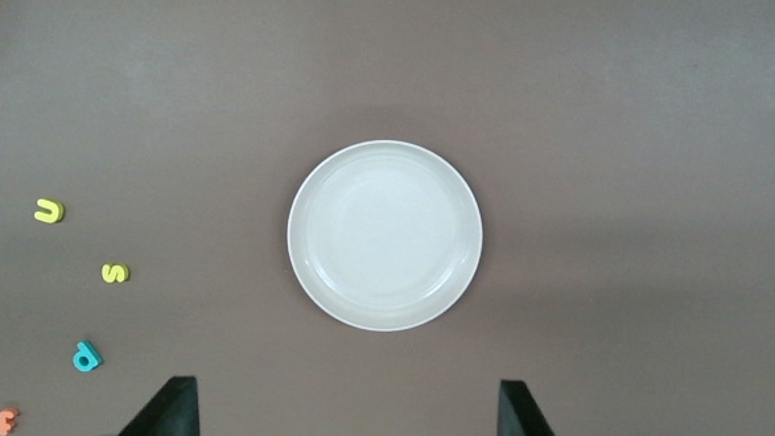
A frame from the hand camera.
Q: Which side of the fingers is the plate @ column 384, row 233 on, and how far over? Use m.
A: Right 0.013m
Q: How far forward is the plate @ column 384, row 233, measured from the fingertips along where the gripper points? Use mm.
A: 374mm
